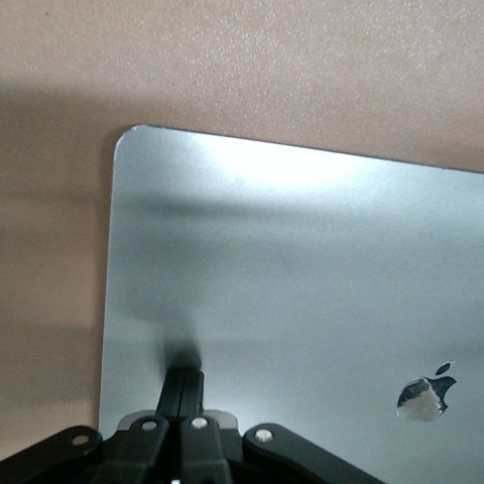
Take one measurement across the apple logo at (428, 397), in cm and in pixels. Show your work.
Real size ~ 3.3 cm
Edge pixels: (397, 414), (454, 384)
Apparent size = sqrt((454 - 397)**2 + (414 - 384)**2) = 64 px
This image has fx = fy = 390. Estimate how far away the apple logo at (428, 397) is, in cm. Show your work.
Distance from the camera = focal length * real size / apparent size = 390 * 3.3 / 64 = 20.1 cm
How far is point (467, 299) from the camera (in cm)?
18.2
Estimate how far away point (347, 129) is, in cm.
14.3
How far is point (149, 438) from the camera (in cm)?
11.0
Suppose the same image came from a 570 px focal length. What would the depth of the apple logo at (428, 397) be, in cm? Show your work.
Distance from the camera = focal length * real size / apparent size = 570 * 3.3 / 64 = 29.4 cm
